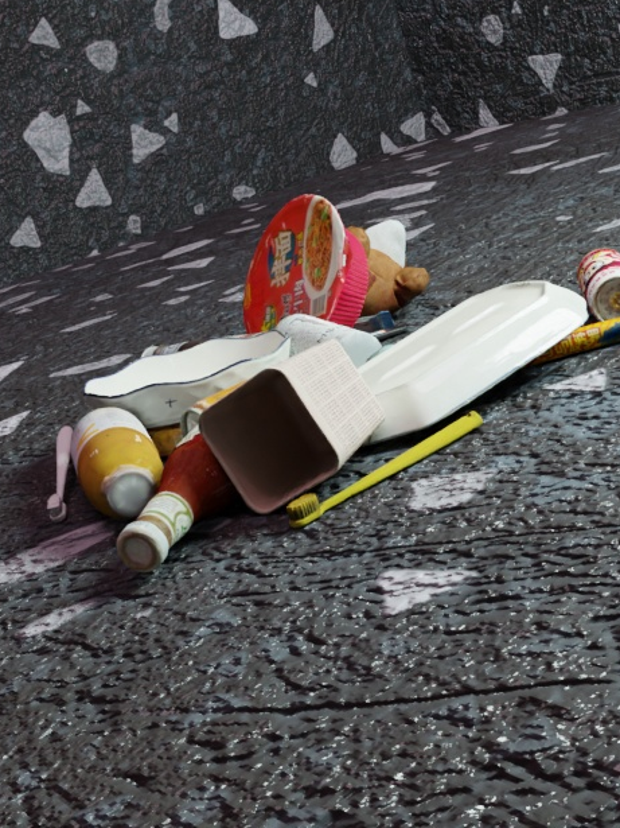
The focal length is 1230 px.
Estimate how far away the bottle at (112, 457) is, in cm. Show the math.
Edges: (116, 407), (116, 519)
Physical size ≈ 9.2 cm
Size in pixels = 519 - 407 = 112 px
Depth = focal length * physical size / size in pixels = 1230 * 9.2 / 112 = 101.0 cm
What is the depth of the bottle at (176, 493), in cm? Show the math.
Edges: (117, 552), (219, 463)
Physical size ≈ 10.1 cm
Size in pixels = sqrt((219 - 117)^2 + (552 - 463)^2) = 135 px
Depth = focal length * physical size / size in pixels = 1230 * 10.1 / 135 = 92.0 cm
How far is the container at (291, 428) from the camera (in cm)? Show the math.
Edges: (223, 470), (365, 381)
Physical size ≈ 12.7 cm
Size in pixels = sqrt((365 - 223)^2 + (470 - 381)^2) = 168 px
Depth = focal length * physical size / size in pixels = 1230 * 12.7 / 168 = 93.0 cm
